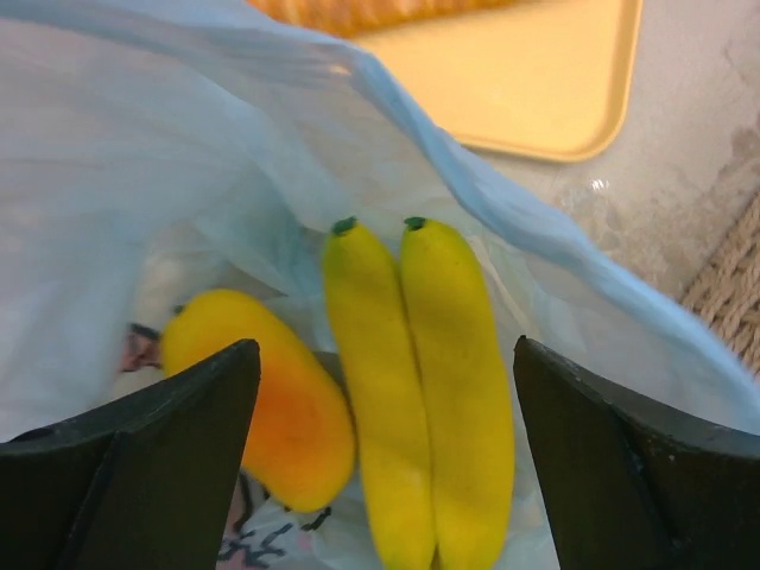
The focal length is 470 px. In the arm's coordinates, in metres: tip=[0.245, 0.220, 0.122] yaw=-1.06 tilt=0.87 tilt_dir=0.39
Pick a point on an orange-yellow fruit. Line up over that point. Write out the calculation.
Orange-yellow fruit: at (266, 403)
Going straight down, the gripper lands at: (373, 336)
Error right in the image ≈ -0.043 m
Error up in the image ≈ -0.030 m
Image right, in the arm's axes = (cos(yaw), sin(yaw)) = (cos(-1.06), sin(-1.06)) = (0.489, -0.872)
Image up, in the arm's axes = (-sin(yaw), cos(yaw)) = (0.872, 0.489)
Move = error right × image right + error up × image up = -0.043 × (0.489, -0.872) + (-0.030) × (0.872, 0.489) = (-0.047, 0.023) m
New position = tip + move = (0.245, 0.220) + (-0.047, 0.023) = (0.198, 0.243) m
Length of the move = √((-0.047)² + 0.023²) = 0.052 m
Lined up before the move (within 0.02 m)? 0.052 ≥ 0.02, so no
